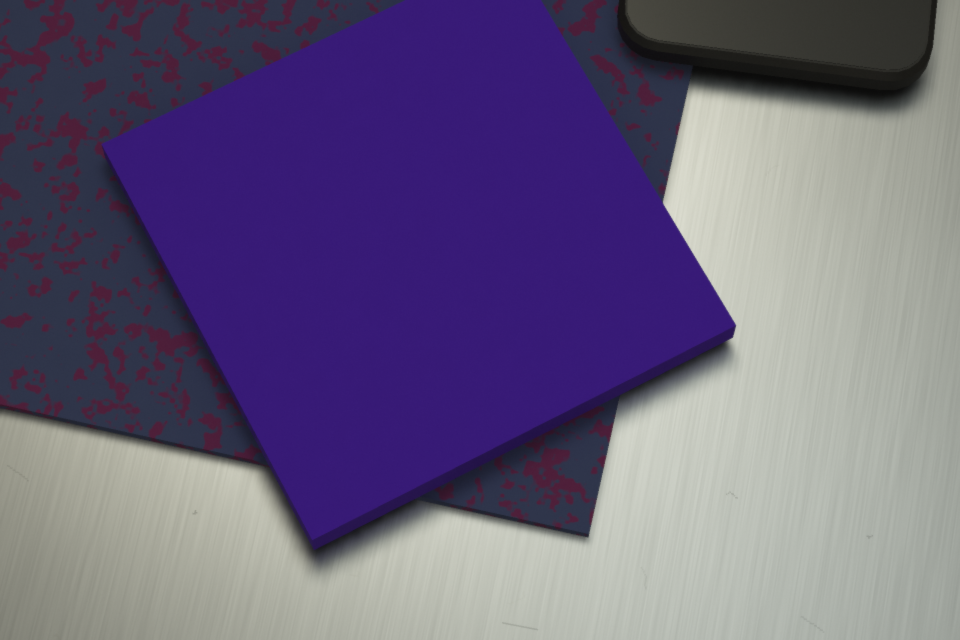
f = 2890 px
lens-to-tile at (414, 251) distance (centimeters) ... 64.2
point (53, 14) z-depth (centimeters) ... 67.1
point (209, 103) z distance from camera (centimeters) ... 65.4
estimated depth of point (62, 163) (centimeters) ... 65.8
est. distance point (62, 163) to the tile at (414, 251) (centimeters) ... 8.4
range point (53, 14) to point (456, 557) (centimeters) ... 16.0
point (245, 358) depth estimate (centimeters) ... 63.3
